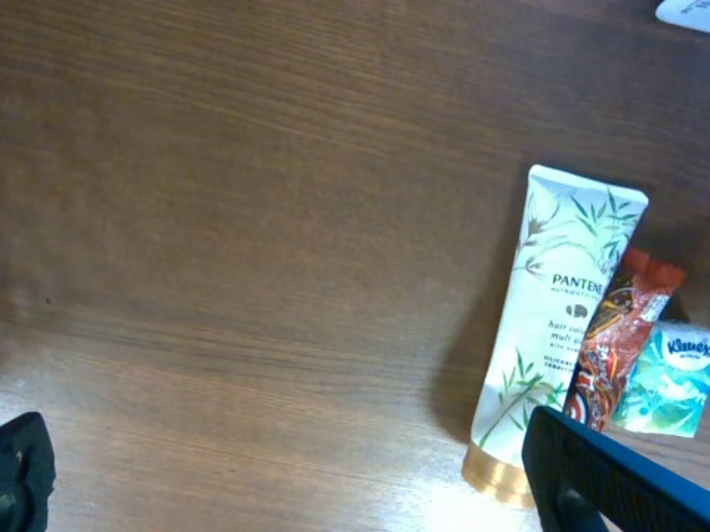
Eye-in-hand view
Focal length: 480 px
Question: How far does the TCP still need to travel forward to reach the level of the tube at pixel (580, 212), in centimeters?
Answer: 21.1 centimeters

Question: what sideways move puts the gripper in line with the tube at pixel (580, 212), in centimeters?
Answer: right by 18.0 centimeters

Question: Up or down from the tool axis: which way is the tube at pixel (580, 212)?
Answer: down

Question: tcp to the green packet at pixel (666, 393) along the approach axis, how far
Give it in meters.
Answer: 0.173 meters

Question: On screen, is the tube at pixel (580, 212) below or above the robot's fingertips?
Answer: above

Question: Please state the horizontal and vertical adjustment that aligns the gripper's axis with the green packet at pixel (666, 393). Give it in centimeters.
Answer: right by 24.6 centimeters / down by 14.0 centimeters

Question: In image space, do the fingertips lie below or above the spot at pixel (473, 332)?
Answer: below

